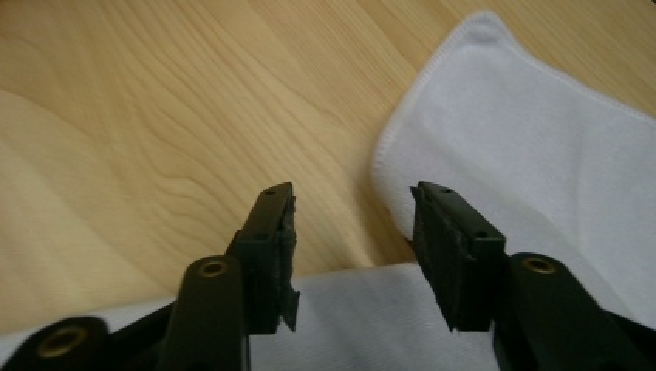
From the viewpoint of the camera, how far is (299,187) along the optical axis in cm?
14.7

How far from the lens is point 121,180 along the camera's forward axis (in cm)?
13.8

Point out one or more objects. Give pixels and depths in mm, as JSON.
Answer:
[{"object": "sleeve", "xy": [525, 146], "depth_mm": 173}]

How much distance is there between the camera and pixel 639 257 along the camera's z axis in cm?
16.0

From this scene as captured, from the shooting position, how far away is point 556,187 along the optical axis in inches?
6.55

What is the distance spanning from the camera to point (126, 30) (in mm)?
163

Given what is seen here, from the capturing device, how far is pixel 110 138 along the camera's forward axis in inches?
5.64

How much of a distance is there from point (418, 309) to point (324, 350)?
41mm

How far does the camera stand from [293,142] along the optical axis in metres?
0.155

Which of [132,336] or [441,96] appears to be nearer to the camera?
[132,336]

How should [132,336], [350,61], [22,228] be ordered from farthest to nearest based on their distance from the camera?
[350,61] → [22,228] → [132,336]

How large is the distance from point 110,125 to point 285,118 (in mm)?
76

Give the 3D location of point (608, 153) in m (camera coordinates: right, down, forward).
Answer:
(0.151, -0.017, 0.179)

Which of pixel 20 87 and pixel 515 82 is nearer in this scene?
pixel 20 87

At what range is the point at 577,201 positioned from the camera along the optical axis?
0.165 metres

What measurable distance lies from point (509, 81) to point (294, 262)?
15.4 cm

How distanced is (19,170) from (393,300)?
6.26 inches

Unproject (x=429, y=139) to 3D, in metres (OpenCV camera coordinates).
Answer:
(0.050, -0.022, 0.165)
